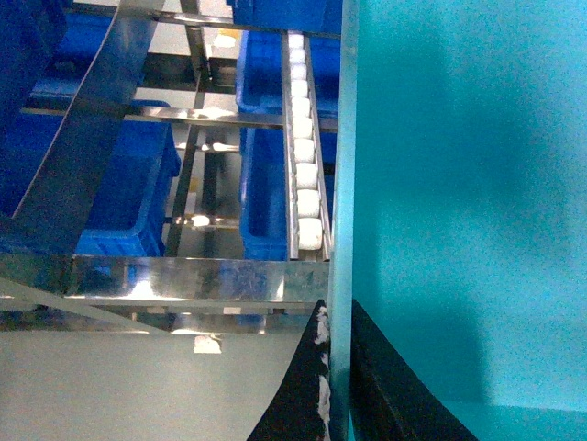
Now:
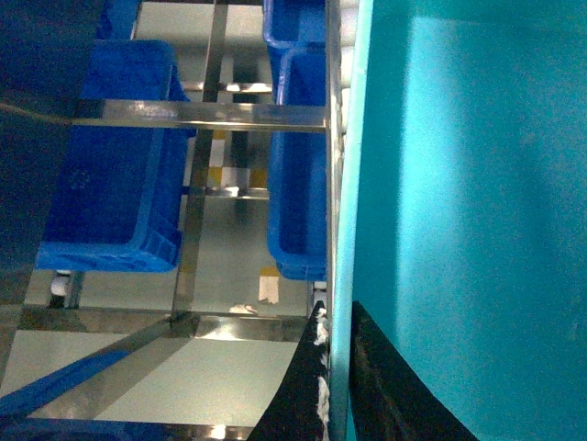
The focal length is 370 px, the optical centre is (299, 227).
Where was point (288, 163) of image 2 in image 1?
[253, 187]
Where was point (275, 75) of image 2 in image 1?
[243, 131]
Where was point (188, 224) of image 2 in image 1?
[169, 242]
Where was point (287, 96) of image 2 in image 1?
[253, 141]
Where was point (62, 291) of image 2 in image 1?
hidden
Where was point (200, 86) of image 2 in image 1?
[183, 146]
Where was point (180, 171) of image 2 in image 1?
[166, 196]
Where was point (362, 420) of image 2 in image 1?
on the gripper
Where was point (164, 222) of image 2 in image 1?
[155, 227]
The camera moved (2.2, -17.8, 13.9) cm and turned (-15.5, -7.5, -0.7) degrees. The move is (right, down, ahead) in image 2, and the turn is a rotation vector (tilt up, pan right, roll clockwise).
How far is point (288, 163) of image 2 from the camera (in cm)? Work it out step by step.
Same point in image 1: (253, 187)
Lens distortion: small
With the camera's turn undone = (253, 187) rotated by (15.5, 7.5, 0.7) degrees = (302, 80)
Parallax in y = 80 - 163 = -83 px
Pixels from centre = 80 - 227 = -147 px
Depth = (focal length * move down - pixels from centre * move ahead) / parallax = (370 * (-17.8) - (-147) * 13.9) / (-83) = (-6586 - (-2043.3)) / (-83) = -4542.7 / (-83) = 54.7 cm
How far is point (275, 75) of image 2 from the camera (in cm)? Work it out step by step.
Same point in image 1: (243, 131)
Lens distortion: small
With the camera's turn undone = (243, 131) rotated by (15.5, 7.5, 0.7) degrees = (290, 14)
Parallax in y = 14 - 75 = -61 px
Pixels from centre = 14 - 227 = -213 px
Depth = (focal length * move down - pixels from centre * move ahead) / parallax = (370 * (-17.8) - (-213) * 13.9) / (-61) = (-6586 - (-2960.7)) / (-61) = -3625.3 / (-61) = 59.4 cm
